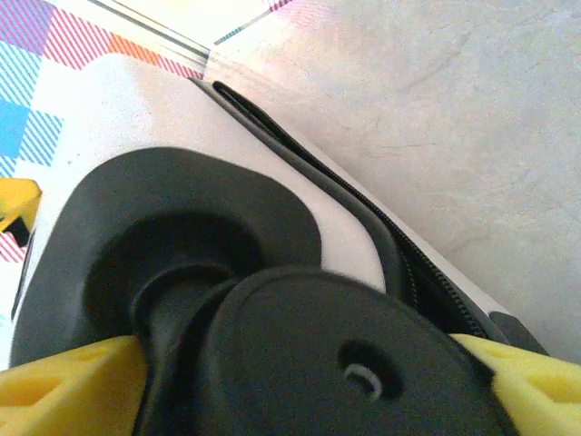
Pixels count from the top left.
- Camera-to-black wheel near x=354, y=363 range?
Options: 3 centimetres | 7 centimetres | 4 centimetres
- 7 centimetres
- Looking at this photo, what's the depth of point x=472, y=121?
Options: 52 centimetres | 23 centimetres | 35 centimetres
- 23 centimetres
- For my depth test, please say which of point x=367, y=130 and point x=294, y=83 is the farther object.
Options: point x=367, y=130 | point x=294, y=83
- point x=294, y=83
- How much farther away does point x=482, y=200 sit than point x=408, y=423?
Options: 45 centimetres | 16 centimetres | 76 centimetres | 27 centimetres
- 16 centimetres
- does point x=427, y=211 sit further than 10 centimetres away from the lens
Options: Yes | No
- Yes
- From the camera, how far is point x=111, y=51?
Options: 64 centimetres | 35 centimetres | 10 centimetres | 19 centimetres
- 64 centimetres
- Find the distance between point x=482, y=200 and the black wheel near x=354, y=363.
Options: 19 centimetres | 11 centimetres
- 19 centimetres
